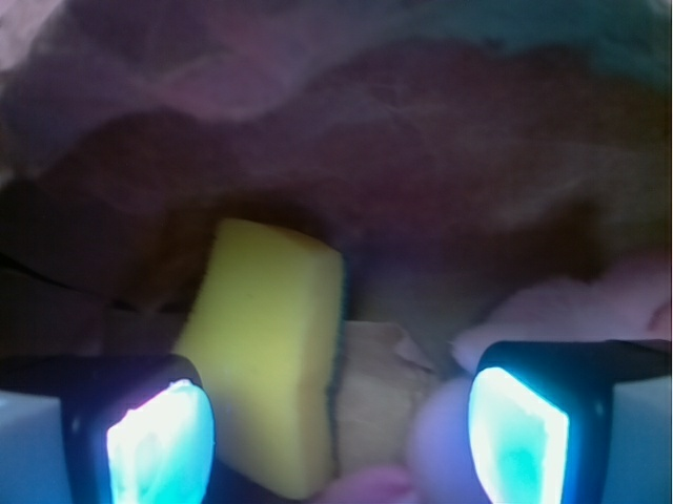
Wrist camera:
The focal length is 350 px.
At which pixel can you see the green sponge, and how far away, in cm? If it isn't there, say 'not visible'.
(268,352), 7.6 cm
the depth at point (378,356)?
That's 9.7 cm.
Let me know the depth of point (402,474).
Approximately 7.8 cm.
